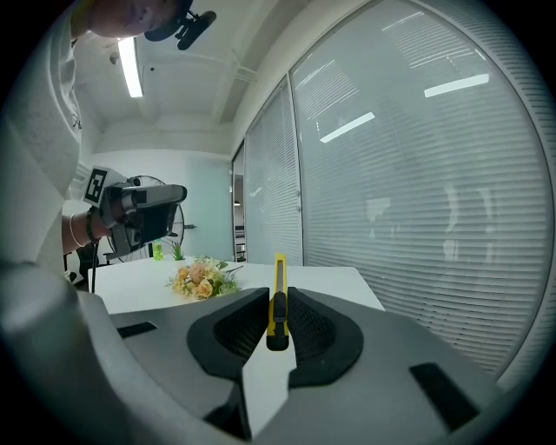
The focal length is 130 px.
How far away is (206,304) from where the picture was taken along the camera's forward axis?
7.3 cm

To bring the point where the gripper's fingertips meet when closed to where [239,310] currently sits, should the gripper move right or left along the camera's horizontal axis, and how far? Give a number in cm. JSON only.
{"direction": "left", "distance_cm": 1.9}

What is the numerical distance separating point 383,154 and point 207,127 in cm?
320.3

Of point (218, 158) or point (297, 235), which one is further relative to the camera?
point (218, 158)

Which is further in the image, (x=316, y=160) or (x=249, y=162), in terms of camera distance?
(x=249, y=162)

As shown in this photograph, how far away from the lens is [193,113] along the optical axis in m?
2.023

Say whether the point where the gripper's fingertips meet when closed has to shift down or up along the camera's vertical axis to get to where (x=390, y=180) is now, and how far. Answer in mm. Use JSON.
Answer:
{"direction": "up", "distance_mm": 209}

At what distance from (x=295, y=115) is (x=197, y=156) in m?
2.213

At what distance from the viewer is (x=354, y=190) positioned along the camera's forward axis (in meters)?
0.513

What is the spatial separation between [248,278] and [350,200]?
0.530 meters

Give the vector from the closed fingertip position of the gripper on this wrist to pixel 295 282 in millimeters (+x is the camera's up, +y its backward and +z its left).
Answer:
(-140, -292, -58)

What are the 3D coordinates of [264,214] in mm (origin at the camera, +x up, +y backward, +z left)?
(83, -1231, 145)

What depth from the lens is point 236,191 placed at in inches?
98.13

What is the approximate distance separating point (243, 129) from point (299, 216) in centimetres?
180.2

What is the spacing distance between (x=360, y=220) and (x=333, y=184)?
0.725 feet

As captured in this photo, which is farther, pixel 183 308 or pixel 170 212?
pixel 170 212

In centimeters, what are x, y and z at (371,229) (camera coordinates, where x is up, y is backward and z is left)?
(-2.4, -45.9, -36.4)

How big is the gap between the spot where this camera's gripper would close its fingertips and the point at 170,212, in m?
0.201

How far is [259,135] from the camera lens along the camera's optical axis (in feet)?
4.366

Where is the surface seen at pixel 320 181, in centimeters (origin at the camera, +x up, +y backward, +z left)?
(22.7, -67.7, -21.9)

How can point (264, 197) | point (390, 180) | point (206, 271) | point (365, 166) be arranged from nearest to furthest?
point (206, 271) < point (390, 180) < point (365, 166) < point (264, 197)

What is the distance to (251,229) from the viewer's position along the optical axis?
153.7 cm

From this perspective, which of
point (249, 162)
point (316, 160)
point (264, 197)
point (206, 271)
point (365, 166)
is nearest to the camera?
point (206, 271)

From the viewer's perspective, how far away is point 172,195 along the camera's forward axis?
16.4 cm

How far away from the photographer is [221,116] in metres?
2.191

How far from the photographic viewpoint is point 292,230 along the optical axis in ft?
2.846

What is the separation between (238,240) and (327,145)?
2.368 meters
